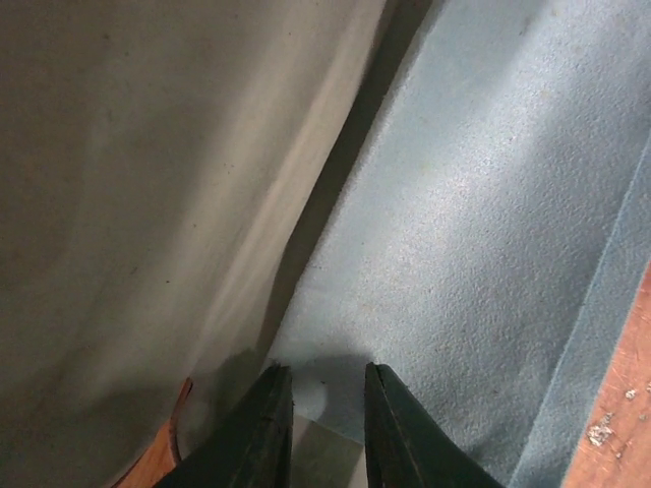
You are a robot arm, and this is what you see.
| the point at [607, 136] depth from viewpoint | 88 mm. |
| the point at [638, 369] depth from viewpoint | 96 mm. |
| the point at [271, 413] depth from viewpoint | 72 mm. |
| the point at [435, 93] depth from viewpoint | 94 mm. |
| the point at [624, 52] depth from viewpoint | 90 mm. |
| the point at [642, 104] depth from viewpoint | 87 mm. |
